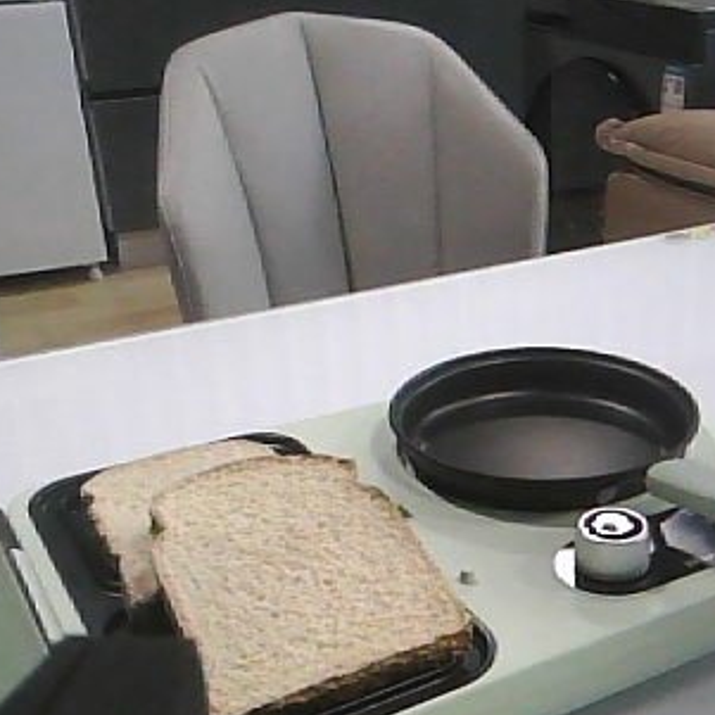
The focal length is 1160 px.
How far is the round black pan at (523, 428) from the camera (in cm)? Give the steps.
True size ≈ 15.8 cm
Edge pixels: (393, 428), (697, 428)
Size in pixels = 697 - 393 = 304 px
Depth = focal length × true size / size in pixels = 1160 × 15.8 / 304 = 60.3 cm
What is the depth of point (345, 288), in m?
1.49
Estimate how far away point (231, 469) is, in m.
0.51
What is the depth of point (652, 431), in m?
0.64
